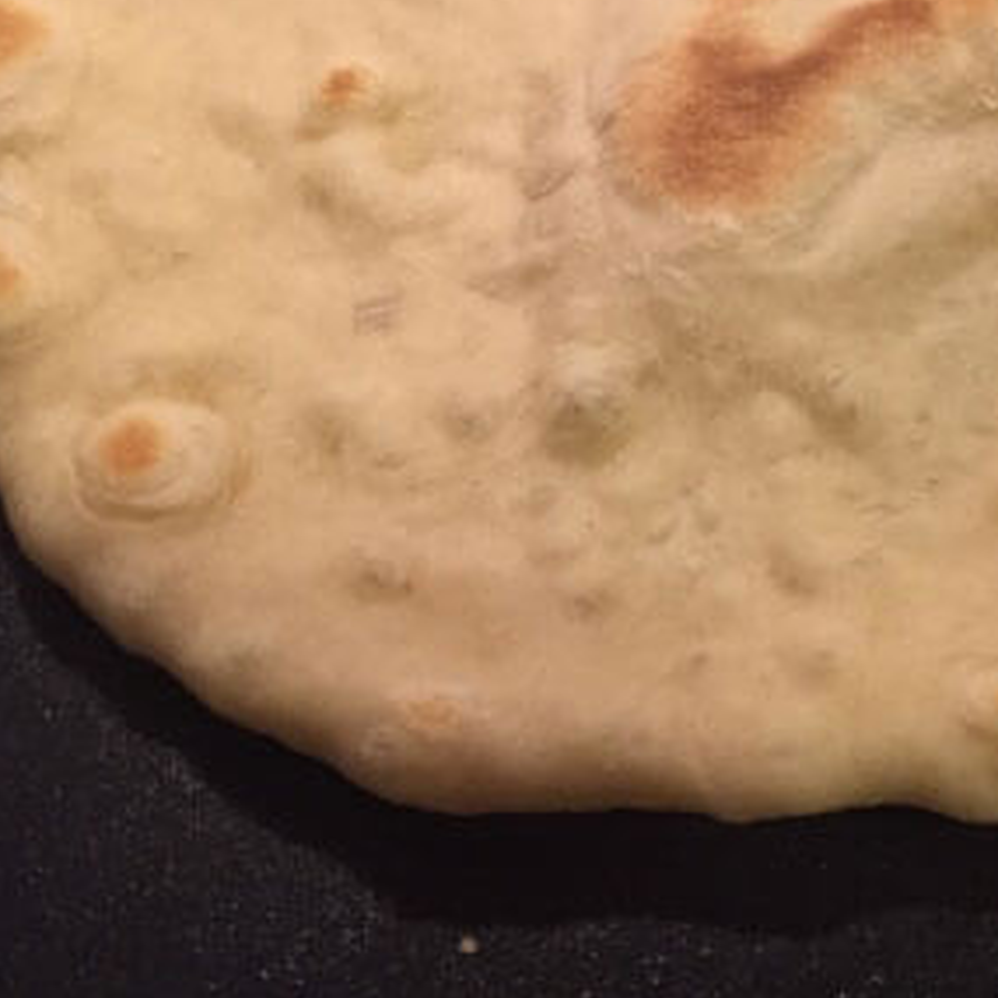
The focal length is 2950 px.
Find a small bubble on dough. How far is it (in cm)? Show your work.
Pixel: (155, 460)
Edge pixels: (78, 470), (236, 446)
Apparent span = √((236 − 78)² + (470 − 446)²) = 160 px
Actual span ≈ 1.9 cm
Distance from the camera = focal length × actual span ÷ apparent span = 2950 × 1.9 ÷ 160 = 35.0 cm
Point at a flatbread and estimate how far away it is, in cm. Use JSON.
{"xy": [747, 183], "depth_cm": 36.6}
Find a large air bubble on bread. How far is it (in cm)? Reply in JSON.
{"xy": [975, 61], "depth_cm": 37.7}
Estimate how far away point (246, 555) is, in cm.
35.6
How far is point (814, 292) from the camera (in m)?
0.36
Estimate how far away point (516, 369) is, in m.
0.37
